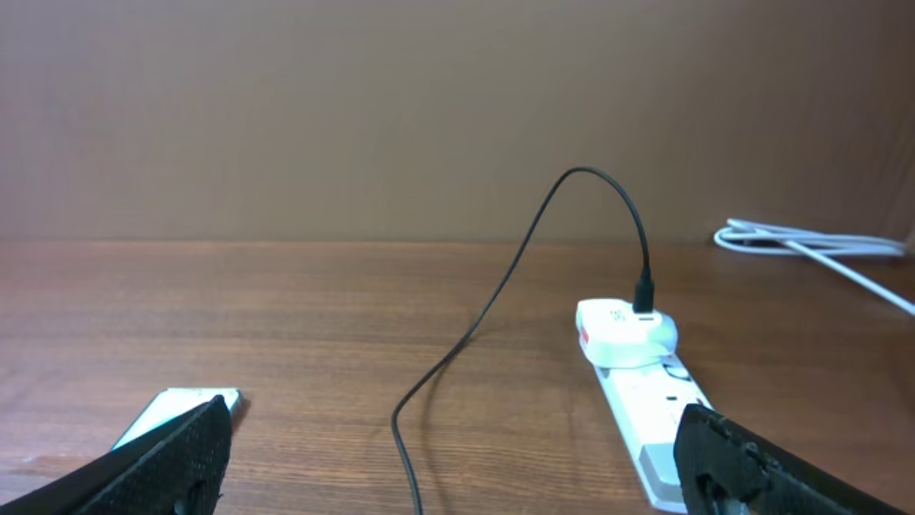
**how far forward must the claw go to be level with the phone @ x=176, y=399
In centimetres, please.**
20.5 cm

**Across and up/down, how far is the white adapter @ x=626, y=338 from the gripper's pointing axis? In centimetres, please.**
right by 12.6 cm, down by 12.4 cm

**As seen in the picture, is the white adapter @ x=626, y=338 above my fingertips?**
yes

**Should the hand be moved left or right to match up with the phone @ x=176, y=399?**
left

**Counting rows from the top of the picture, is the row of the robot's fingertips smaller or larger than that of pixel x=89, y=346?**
larger

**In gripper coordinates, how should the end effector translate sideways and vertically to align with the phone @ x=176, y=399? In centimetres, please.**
left by 21.5 cm, down by 17.7 cm

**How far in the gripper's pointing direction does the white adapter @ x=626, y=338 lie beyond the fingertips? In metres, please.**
0.213 m

